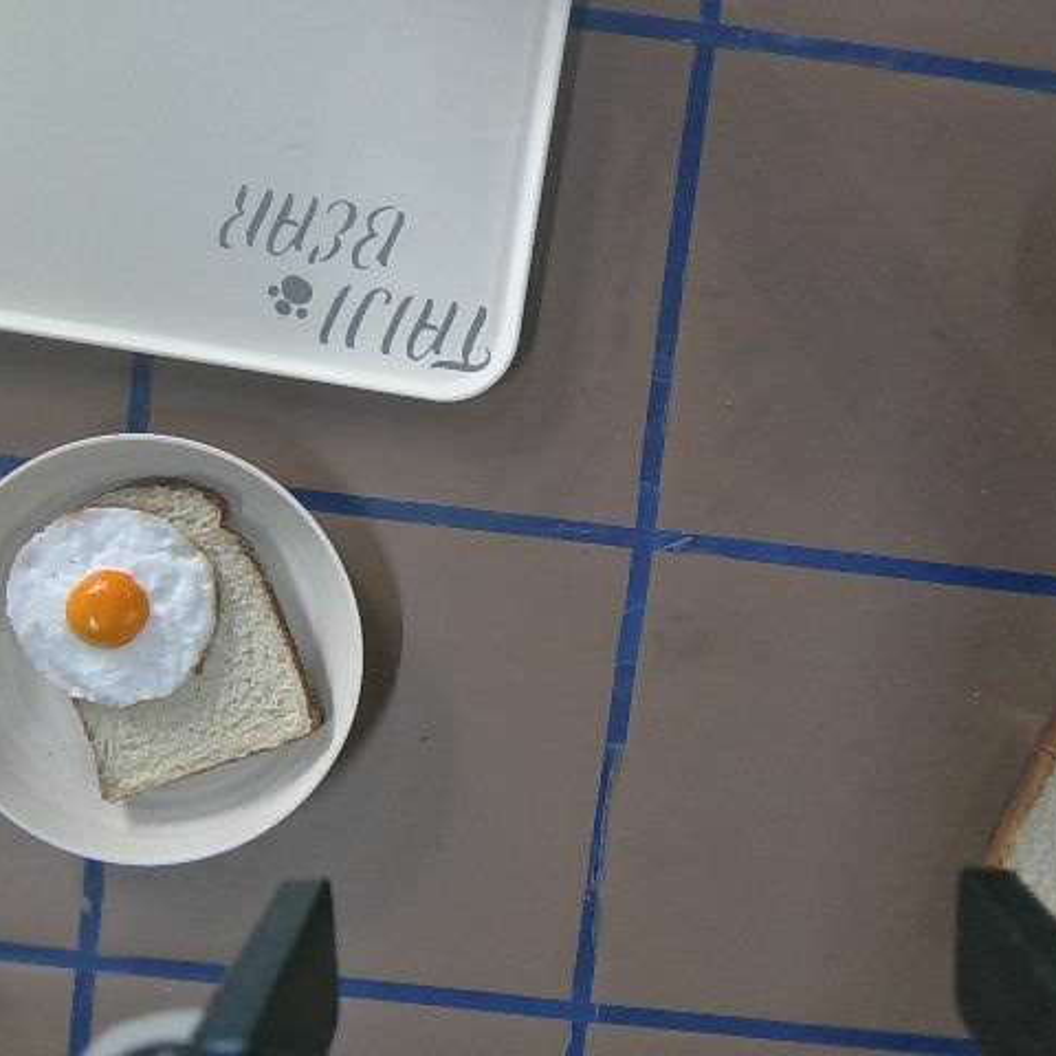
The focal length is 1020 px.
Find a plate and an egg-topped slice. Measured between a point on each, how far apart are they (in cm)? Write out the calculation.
Plate: pixel (9, 727), depth ≈ 48.1 cm
Egg-topped slice: pixel (111, 592), depth ≈ 45.6 cm
Difference across the image ≈ 8.9 cm
Depth difference = 48.1 - 45.6 = 2.5 cm
Total distance = √(difference across the image² + depth difference²) = √(8.9² + 2.5²) = 9.2 cm
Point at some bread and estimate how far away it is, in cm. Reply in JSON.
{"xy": [247, 702], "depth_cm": 47.5}
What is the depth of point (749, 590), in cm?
49.7
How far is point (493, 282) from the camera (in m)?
0.480
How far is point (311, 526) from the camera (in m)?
0.461
